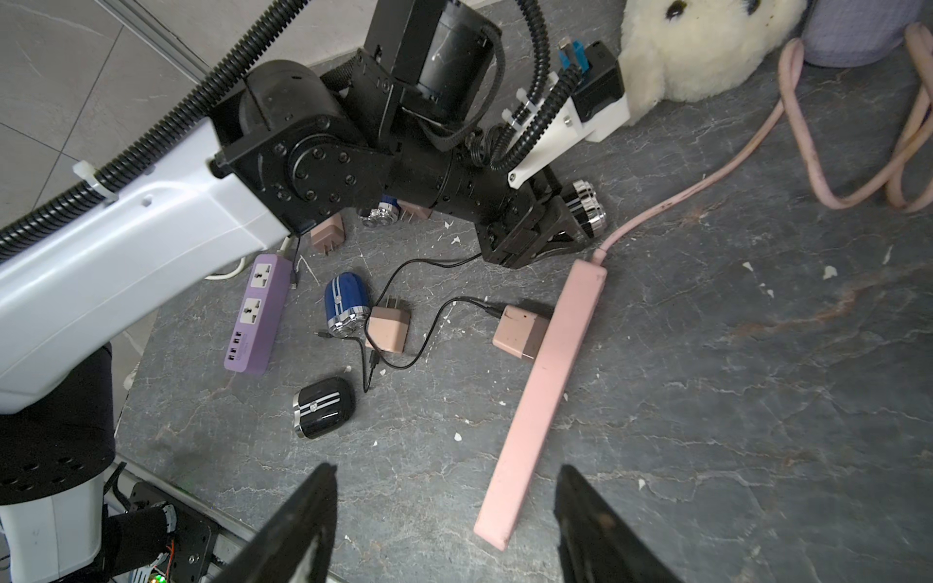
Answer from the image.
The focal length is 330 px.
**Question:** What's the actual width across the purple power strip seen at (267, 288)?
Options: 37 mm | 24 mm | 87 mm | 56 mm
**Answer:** 56 mm

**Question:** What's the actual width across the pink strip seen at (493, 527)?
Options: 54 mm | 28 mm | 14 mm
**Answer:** 28 mm

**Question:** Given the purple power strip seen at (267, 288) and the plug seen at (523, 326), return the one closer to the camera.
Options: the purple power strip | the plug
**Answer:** the plug

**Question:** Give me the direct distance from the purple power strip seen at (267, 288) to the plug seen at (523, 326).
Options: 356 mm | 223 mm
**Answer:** 356 mm

